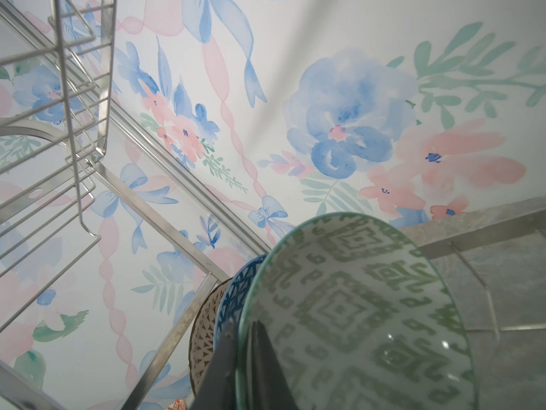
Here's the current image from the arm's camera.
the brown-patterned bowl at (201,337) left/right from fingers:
0.029m to the left
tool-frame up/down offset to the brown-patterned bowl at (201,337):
0.069m down
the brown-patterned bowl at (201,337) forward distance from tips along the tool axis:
0.048m
